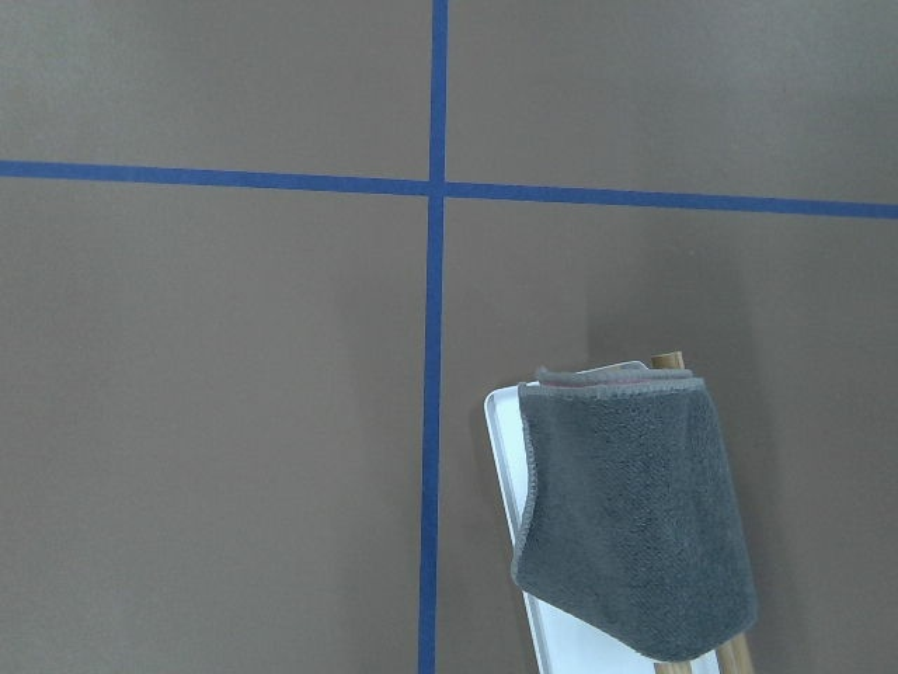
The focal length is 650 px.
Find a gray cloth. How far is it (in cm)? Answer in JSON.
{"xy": [632, 544], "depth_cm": 26.6}
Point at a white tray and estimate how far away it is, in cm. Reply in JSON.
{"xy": [568, 646], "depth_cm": 38.5}
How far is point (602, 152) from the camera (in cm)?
41.8
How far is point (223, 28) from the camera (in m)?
0.404
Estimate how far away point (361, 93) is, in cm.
40.8
